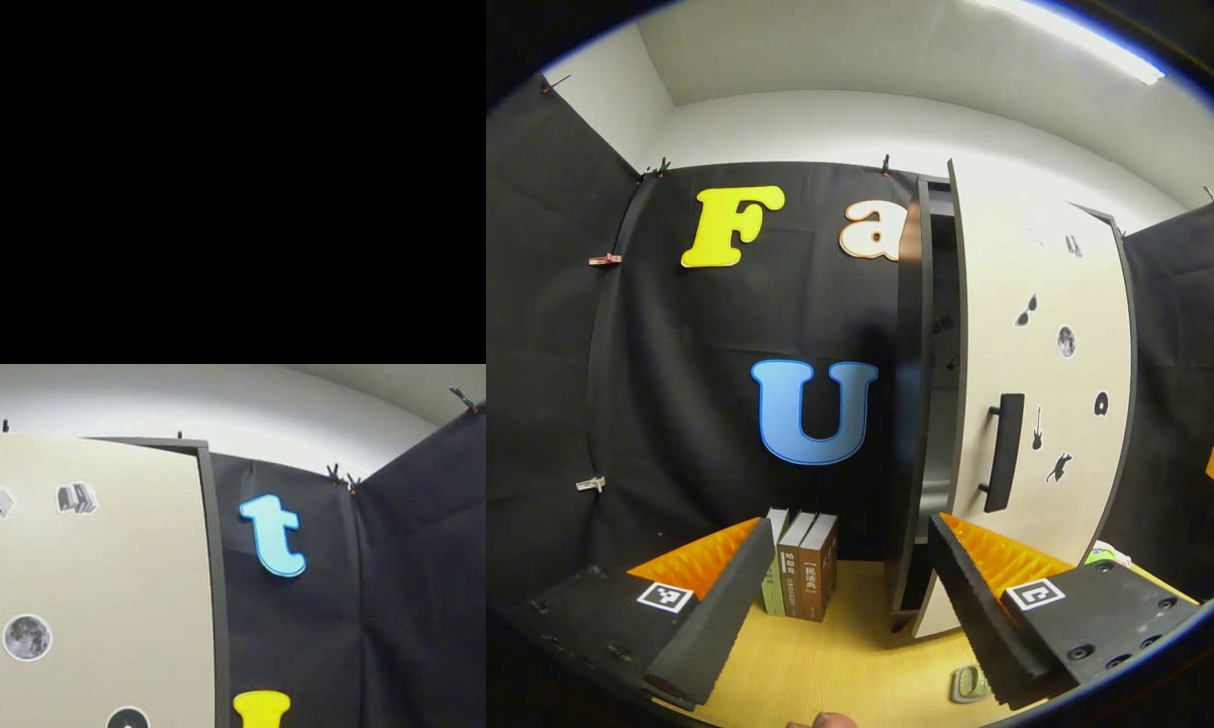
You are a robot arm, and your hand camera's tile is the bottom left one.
Tell me how much more distant the point at x=164, y=555 is than the point at x=19, y=590.
98 mm
which is deeper the point at x=73, y=635 or the point at x=227, y=498
the point at x=227, y=498
Which is farther out, the point at x=290, y=410 or the point at x=195, y=669?
the point at x=290, y=410
Estimate depth: the point at x=382, y=434.
1821 mm
